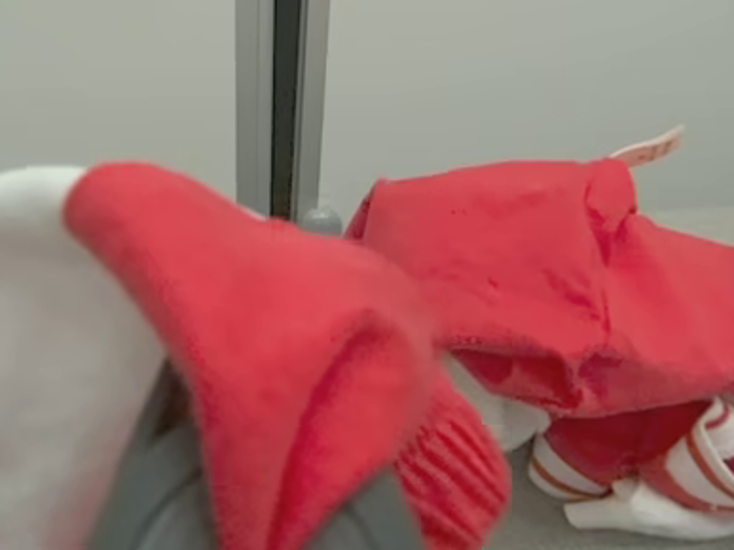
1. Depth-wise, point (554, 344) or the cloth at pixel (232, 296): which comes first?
cloth at pixel (232, 296)
